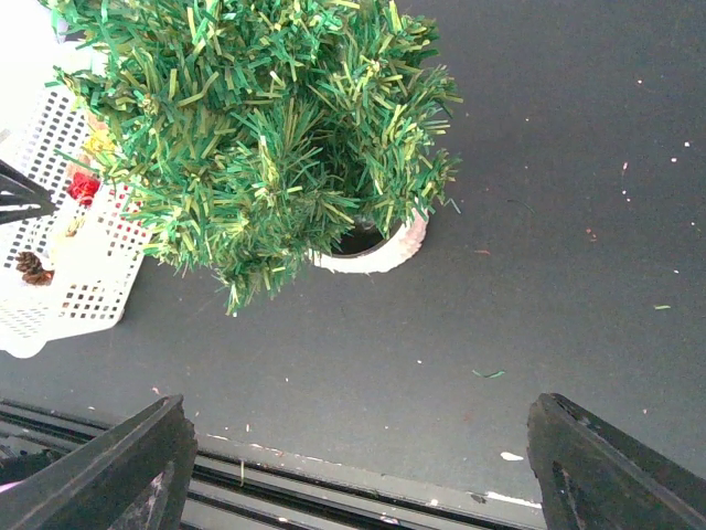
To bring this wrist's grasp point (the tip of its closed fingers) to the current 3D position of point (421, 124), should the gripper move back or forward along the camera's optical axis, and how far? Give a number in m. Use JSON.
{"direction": "forward", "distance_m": 0.090}

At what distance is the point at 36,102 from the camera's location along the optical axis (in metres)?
0.575

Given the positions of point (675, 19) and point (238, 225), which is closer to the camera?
point (238, 225)

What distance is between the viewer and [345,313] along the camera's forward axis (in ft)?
1.314

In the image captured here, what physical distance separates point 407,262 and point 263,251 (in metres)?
0.191

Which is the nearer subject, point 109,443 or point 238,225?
point 109,443

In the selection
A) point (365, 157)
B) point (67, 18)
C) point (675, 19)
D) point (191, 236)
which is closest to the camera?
point (67, 18)

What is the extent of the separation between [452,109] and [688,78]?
177 millimetres

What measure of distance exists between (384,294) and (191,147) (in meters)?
0.246

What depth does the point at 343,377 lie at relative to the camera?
387 mm

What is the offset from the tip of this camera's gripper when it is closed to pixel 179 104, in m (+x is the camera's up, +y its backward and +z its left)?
(0.097, -0.072, 0.069)

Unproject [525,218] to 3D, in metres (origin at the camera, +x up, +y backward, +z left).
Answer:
(0.039, -0.349, -0.144)

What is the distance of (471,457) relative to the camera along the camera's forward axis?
0.327 m

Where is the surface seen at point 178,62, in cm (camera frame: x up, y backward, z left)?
(8.2, -17.2, 6.9)

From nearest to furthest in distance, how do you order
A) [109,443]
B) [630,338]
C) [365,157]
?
[109,443]
[365,157]
[630,338]

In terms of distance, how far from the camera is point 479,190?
371 millimetres

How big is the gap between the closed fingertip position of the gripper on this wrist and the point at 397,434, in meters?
0.282

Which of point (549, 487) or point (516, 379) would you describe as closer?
point (549, 487)

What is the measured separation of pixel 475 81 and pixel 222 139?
0.283m

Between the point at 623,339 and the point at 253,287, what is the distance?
10.17 inches

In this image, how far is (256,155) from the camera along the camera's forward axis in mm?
186

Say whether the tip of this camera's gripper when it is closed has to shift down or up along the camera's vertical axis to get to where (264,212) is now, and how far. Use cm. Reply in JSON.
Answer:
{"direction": "up", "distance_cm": 5.7}

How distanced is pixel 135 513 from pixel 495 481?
0.302m

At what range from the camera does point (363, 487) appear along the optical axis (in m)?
0.365

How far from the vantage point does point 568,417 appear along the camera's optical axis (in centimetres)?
7.7

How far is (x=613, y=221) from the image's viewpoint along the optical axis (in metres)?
0.321

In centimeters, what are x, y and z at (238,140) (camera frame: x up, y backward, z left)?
(6.0, -20.7, 5.3)
